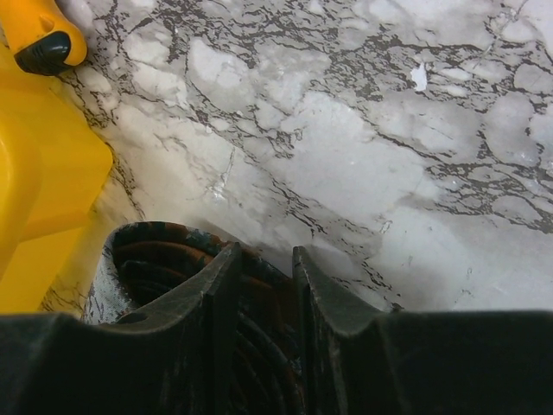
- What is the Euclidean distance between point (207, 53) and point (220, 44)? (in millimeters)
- 7 mm
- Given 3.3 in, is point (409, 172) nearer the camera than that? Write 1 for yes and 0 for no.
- 0
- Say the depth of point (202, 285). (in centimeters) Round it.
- 10 cm
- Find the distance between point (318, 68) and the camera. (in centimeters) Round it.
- 14 cm
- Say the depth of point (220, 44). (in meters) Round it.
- 0.15 m
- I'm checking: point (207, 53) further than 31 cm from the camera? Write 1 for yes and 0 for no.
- 0
